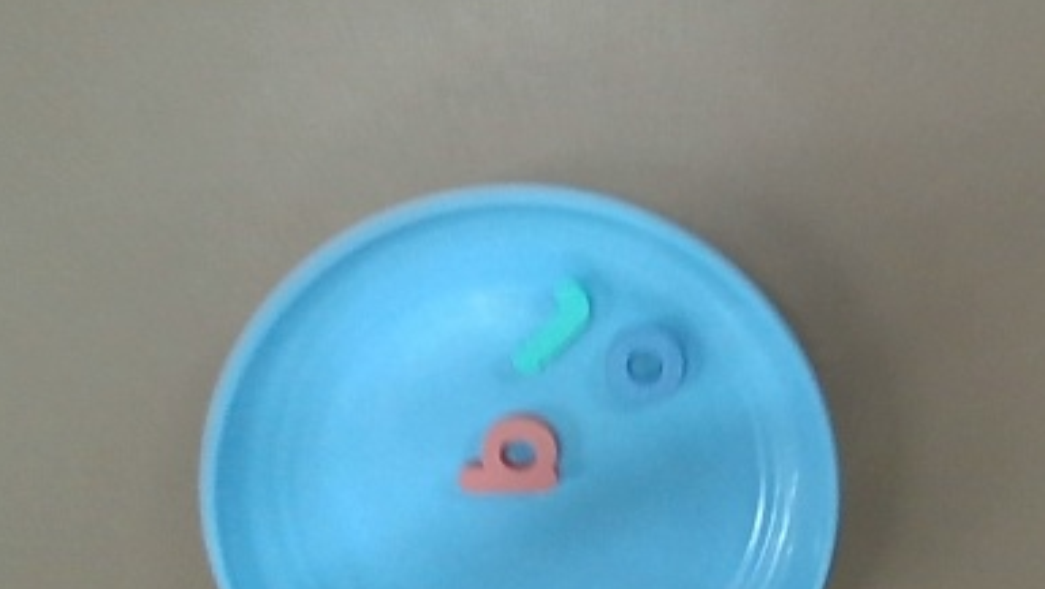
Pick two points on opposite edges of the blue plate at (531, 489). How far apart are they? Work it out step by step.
Real span: about 19.7 cm
Edges: (202, 489), (834, 489)
Span in the image = 834 - 202 = 632 px
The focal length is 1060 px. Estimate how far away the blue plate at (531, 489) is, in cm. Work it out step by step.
Distance = focal length * real span / span in the image = 1060 * 19.7 / 632 = 33.0 cm
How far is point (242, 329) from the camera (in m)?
0.342
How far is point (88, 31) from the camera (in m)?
0.326
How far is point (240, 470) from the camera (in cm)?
33.2
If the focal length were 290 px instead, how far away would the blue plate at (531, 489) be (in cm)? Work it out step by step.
Distance = focal length * real span / span in the image = 290 * 19.7 / 632 = 9.0 cm
